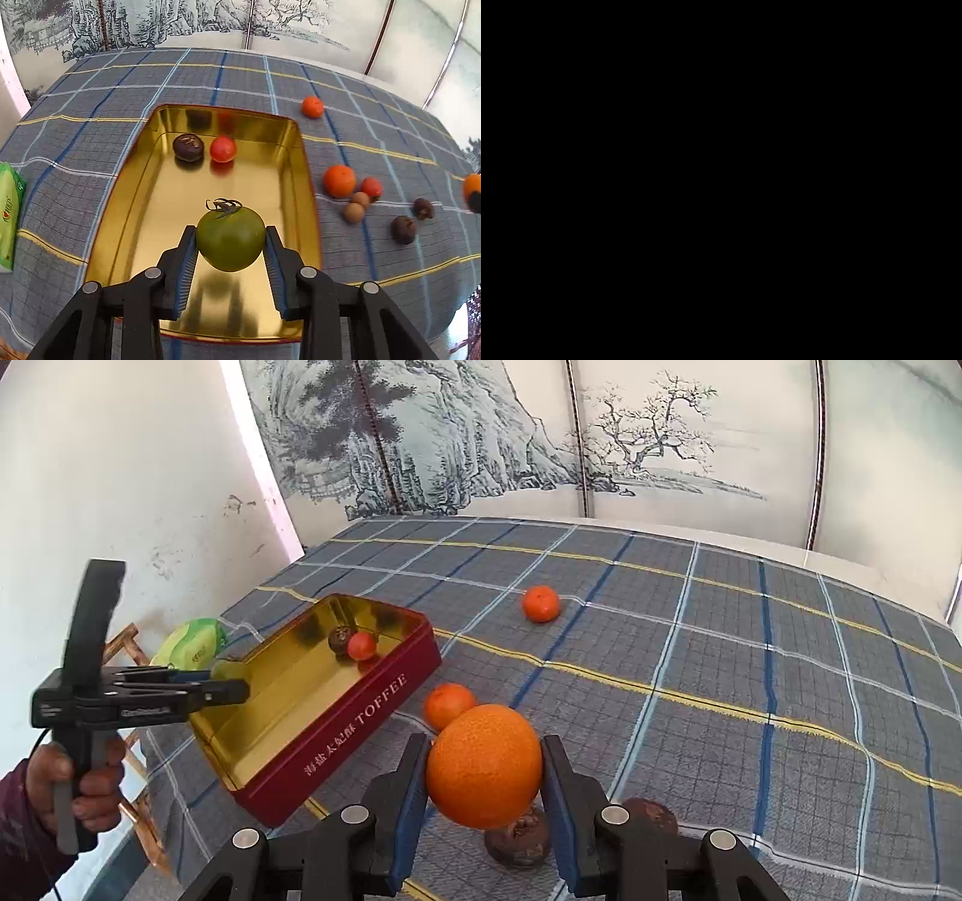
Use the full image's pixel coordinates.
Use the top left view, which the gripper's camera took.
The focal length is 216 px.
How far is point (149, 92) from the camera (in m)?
0.353
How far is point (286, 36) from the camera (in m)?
0.610
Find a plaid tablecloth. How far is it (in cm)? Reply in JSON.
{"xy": [198, 80], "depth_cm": 39.2}
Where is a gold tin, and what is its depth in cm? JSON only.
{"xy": [127, 206], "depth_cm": 20.2}
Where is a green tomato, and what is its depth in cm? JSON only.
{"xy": [230, 242], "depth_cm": 10.0}
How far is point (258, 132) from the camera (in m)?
0.275
